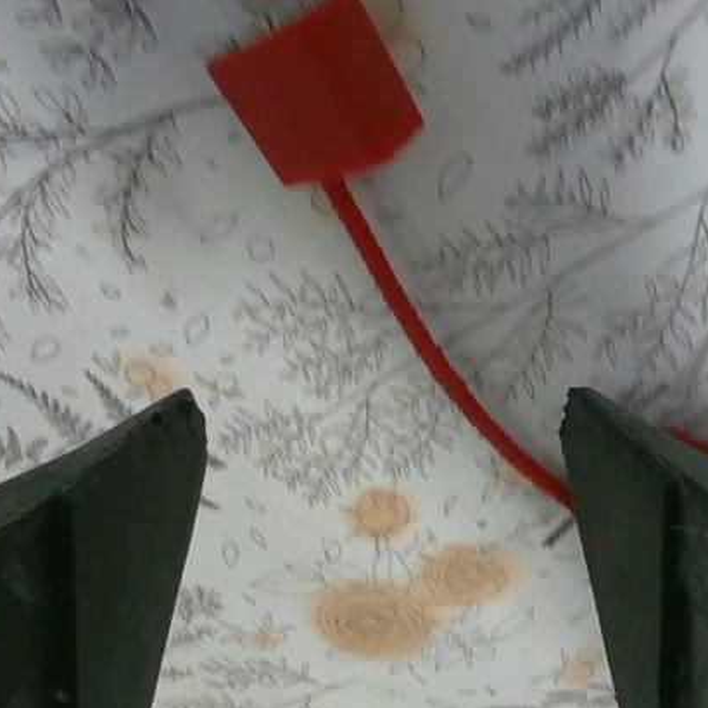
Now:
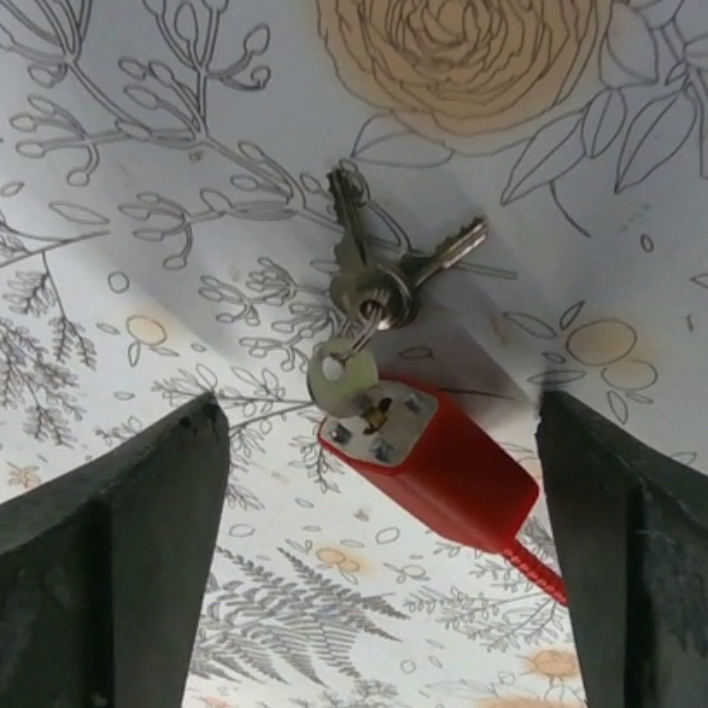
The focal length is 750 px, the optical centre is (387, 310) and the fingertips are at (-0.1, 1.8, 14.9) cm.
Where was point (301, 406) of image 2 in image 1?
[103, 137]
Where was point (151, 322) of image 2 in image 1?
out of view
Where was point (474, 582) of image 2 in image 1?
[287, 392]
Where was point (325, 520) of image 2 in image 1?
[132, 316]
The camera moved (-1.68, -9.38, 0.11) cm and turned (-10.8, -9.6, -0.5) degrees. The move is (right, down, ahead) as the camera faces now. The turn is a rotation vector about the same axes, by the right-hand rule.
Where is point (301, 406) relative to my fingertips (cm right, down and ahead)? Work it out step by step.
Same point in image 1: (103, 137)
Lens distortion: small
Corrected for the turn = (103, 137) rotated by (10.8, 9.6, 0.5) degrees = (229, -10)
Parallax in y = -10 − 406 = -416 px
Pixels from centre = -10 − 310 = -320 px
Depth = (focal length × move down − pixels from centre × move ahead) ÷ parallax = (750 × (-9.38) − (-320) × 0.11) ÷ (-416) = (-7035 − (-35.2)) ÷ (-416) = -6999.8 ÷ (-416) = 16.8 cm
Right of the camera = (x − centre x) × depth ÷ focal length = (301 − 387) × 16.8 ÷ 750 = -1.9 cm
Down from the camera = (y − centre y) × depth ÷ focal length = (406 − 310) × 16.8 ÷ 750 = 2.2 cm
Offset = (right, down, depth) − fingertips = (-1.9, 2.2, 16.8) − (-0.1, 1.8, 14.9) = (-1.8, 0.4, 1.9) cm
Between the fingers? maybe
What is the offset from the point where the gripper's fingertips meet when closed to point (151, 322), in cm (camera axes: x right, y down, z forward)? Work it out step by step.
Same point in image 1: out of view, so can't triangulate
Depth ≈ 15.8 cm
Right of the camera = (x − centre x) × depth ÷ focal length = (151 − 387) × 15.8 ÷ 750 = -5.0 cm
Down from the camera = (y − centre y) × depth ÷ focal length = (322 − 310) × 15.8 ÷ 750 = 0.3 cm
Offset = (right, down, depth) − fingertips = (-5.0, 0.3, 15.8) − (-0.1, 1.8, 14.9) = (-4.9, -1.5, 0.9) cm
Between the fingers? no
